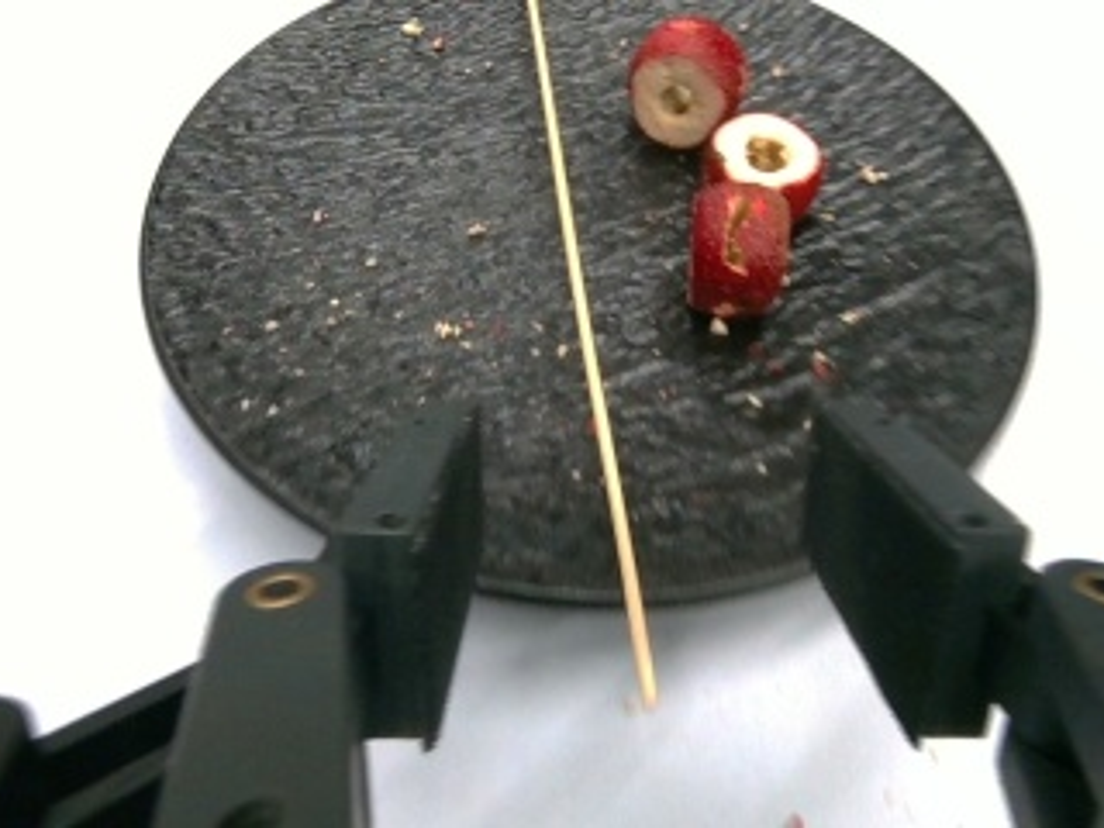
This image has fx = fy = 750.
In this image, which is closer: the red fruit seen at (740, 212) or the thin wooden skewer seen at (564, 188)?
a) the red fruit
b) the thin wooden skewer
Answer: a) the red fruit
Not the length, the width: how wide is the red fruit seen at (740, 212) in centimeters?
Answer: 2.1 cm
Tell me how far it is between the thin wooden skewer seen at (564, 188) and the black plate seen at (360, 146).
a) 3.8 cm
b) 1.8 cm
c) 5.5 cm
d) 2.6 cm
Answer: c) 5.5 cm
Compute the depth of the black plate seen at (360, 146) in camera coordinates.
a) 19.8 cm
b) 10.2 cm
Answer: a) 19.8 cm
